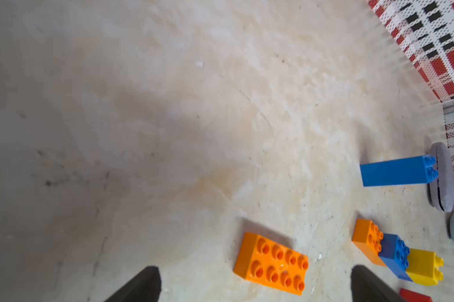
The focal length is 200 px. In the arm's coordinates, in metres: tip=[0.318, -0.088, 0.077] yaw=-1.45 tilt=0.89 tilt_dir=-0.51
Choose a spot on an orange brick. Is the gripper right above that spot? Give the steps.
Orange brick: pixel (269, 264)
Going straight down, the gripper lands at: (201, 252)
Gap right in the image: about 0.049 m
Gap up in the image: about -0.012 m
Image right, in the arm's axes = (cos(yaw), sin(yaw)) = (cos(-1.45), sin(-1.45)) = (0.121, -0.993)
Image up, in the arm's axes = (-sin(yaw), cos(yaw)) = (0.993, 0.121)
Move = gap right * image right + gap up * image up = 0.049 * (0.121, -0.993) + (-0.012) * (0.993, 0.121) = (-0.006, -0.050) m
Target = tip + move = (0.318, -0.088) + (-0.006, -0.050) = (0.312, -0.138) m
Distance to move = sqrt((-0.006)^2 + (-0.050)^2) = 0.050 m
Lined up (within 0.02 m)? 0.050 >= 0.02, so no
